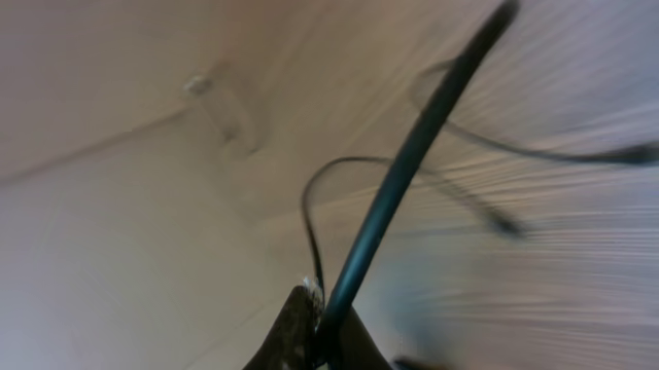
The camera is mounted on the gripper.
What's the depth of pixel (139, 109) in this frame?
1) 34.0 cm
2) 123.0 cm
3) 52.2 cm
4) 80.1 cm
4
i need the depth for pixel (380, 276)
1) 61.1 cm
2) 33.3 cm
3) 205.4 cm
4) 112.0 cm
1
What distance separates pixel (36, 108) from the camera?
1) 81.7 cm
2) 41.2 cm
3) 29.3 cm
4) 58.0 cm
4
